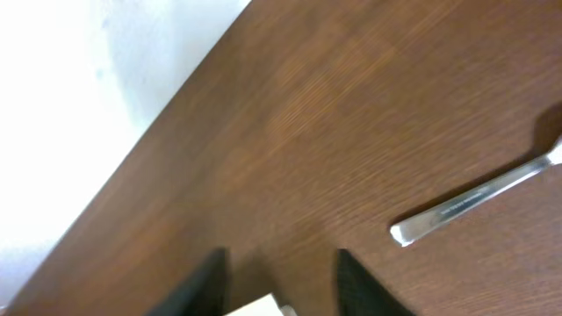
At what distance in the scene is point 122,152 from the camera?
431 millimetres

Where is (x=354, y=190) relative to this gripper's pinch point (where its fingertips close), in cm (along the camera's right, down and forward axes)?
(6.9, -0.4, 16.4)

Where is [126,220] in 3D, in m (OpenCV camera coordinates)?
(-0.248, 0.104, 0.461)

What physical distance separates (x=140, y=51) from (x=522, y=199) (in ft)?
1.151

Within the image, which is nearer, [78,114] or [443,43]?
[443,43]

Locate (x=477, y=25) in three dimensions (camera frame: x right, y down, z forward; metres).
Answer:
(0.143, -0.094, 0.203)

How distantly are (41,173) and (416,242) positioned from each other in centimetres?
45.7

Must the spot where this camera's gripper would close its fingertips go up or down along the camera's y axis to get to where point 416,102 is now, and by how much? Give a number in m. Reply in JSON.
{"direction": "up", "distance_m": 0.079}

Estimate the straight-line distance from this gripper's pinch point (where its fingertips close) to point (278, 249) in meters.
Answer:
0.222

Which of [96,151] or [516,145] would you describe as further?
[96,151]

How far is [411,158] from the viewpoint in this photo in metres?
0.232

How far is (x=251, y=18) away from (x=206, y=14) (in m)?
0.047

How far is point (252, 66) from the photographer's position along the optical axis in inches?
12.12

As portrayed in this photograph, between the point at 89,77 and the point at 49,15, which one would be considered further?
the point at 89,77

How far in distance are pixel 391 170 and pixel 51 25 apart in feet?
0.980

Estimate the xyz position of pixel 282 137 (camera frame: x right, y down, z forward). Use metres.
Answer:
(0.004, -0.020, 0.295)

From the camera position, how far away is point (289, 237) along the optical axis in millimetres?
299

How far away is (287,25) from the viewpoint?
0.283 metres

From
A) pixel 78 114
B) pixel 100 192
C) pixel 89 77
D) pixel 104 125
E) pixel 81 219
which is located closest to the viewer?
pixel 89 77

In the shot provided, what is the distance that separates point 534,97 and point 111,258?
1.960ft

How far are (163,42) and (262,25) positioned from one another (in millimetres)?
104

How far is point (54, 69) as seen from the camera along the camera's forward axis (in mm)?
256

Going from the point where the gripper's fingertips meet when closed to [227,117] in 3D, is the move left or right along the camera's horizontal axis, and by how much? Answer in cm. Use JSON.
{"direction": "left", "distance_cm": 5.9}

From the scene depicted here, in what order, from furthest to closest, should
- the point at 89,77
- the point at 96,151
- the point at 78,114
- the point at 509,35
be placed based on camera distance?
the point at 96,151
the point at 78,114
the point at 89,77
the point at 509,35

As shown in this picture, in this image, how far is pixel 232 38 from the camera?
320mm

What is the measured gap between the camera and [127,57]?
0.286 m

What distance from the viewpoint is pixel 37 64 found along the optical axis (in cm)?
24.5
